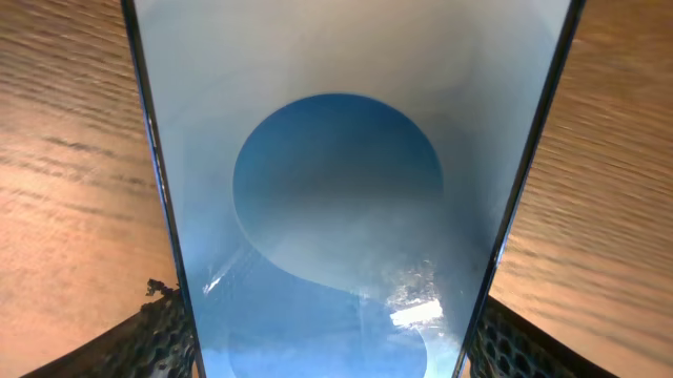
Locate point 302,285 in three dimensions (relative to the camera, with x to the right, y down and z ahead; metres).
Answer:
(-0.009, 0.023, 0.083)

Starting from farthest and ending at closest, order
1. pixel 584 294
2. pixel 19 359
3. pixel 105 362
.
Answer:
pixel 19 359
pixel 584 294
pixel 105 362

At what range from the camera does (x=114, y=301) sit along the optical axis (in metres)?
0.118

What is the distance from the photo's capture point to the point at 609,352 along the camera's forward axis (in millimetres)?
125

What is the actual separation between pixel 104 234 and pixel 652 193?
0.531ft

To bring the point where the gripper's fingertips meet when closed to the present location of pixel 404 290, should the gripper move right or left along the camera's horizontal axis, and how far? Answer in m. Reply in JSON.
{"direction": "right", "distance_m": 0.018}

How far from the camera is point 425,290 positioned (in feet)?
0.280

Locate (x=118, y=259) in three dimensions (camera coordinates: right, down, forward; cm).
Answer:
(-7.1, 2.3, 11.0)

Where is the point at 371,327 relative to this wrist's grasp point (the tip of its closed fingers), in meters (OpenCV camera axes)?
(0.010, 0.002, -0.006)

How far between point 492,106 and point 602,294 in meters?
0.086

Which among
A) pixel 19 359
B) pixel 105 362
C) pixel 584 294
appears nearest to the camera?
pixel 105 362

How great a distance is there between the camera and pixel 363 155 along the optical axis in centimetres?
7.3

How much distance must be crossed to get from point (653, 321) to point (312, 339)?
120 mm

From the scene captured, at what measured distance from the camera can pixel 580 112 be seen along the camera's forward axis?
3.37 inches

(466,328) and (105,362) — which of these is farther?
(466,328)

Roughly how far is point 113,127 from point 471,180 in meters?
0.091

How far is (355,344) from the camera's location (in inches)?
3.56

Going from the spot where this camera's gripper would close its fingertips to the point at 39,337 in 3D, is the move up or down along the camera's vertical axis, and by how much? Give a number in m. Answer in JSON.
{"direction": "down", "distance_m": 0.022}

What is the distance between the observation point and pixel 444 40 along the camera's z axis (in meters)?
0.067

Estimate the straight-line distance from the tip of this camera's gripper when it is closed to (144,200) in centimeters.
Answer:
6.3

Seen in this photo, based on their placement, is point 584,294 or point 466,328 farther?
point 584,294

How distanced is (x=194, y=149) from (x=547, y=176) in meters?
0.091

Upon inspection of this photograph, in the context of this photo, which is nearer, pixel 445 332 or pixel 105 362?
pixel 105 362

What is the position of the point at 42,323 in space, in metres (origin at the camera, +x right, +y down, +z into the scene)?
(-0.108, 0.049, 0.124)

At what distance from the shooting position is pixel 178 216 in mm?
76

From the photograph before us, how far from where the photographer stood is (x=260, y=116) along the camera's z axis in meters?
0.070

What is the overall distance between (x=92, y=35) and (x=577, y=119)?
12.0cm
